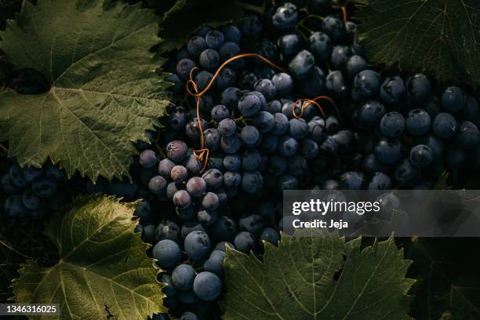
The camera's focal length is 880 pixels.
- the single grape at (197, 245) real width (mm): 15
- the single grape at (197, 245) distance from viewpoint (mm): 462
